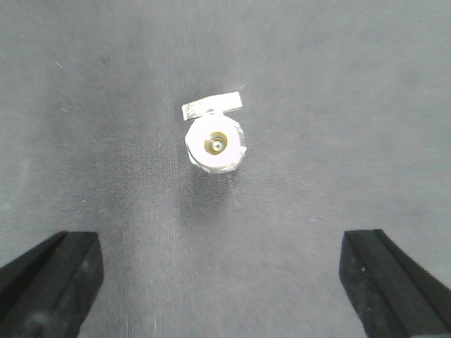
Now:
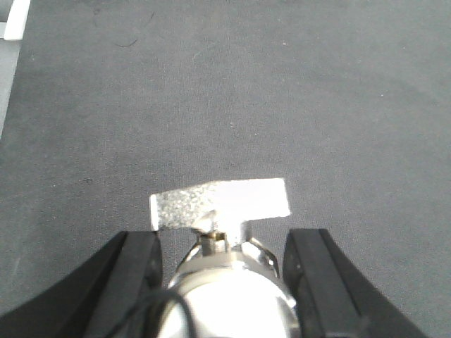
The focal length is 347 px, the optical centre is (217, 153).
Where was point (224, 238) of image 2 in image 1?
moved
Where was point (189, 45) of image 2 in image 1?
out of view
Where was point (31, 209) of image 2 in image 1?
[29, 95]
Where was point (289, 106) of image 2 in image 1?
out of view
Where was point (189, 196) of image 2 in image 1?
moved
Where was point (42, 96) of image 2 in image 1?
out of view
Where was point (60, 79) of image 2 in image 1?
out of view
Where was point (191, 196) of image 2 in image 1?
moved
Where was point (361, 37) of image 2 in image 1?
out of view
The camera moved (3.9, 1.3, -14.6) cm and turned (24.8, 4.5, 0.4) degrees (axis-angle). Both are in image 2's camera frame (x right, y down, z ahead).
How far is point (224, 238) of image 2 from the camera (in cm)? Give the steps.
Same point in image 1: it moved, so can't triangulate
Depth ≈ 10.4 cm
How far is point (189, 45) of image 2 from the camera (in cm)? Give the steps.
Same point in image 1: out of view, so can't triangulate
Depth ≈ 57.7 cm
